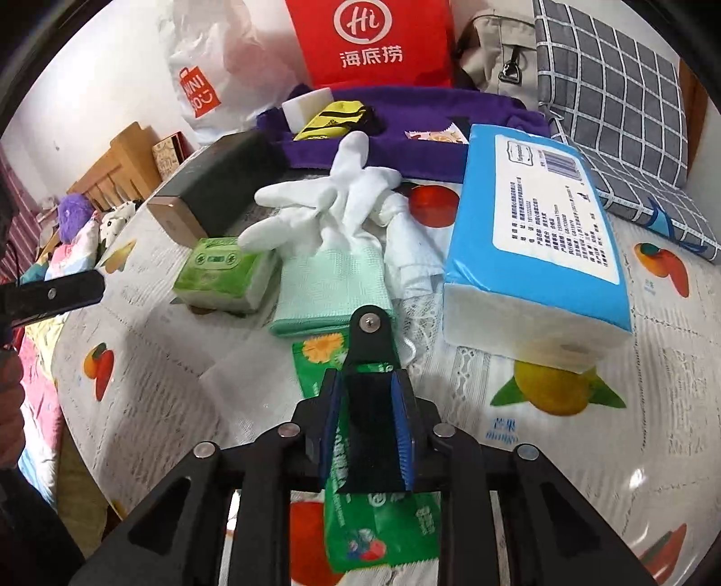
Say how far the point at (x=435, y=173) is from the point at (x=519, y=107). Give it in cm. Roughly is fine. Digits only.
17

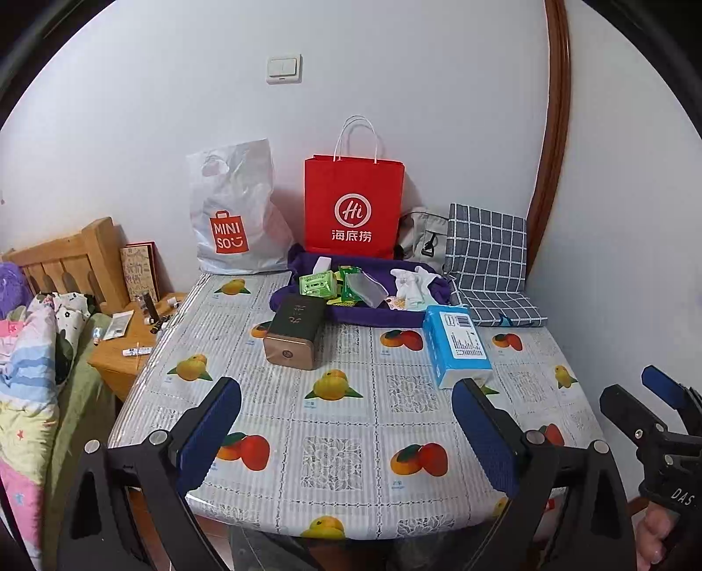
Say how far the point at (x=366, y=178) is from the point at (x=264, y=381). Give it in cm. Roughly is fine. Digits only.
47

